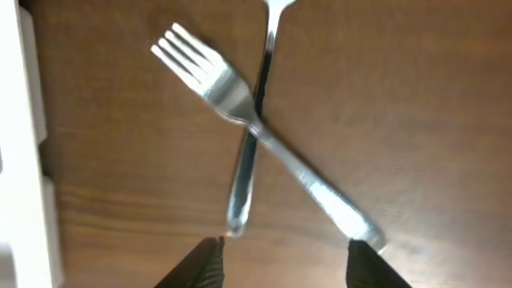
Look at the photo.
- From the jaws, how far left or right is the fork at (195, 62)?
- From here, 2.1 inches left.
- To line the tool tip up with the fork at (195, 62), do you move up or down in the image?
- Up, in the camera frame.
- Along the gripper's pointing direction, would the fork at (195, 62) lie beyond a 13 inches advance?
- no
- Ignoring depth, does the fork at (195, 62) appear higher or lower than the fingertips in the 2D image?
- In the 2D image, the fork at (195, 62) appears higher than the fingertips.
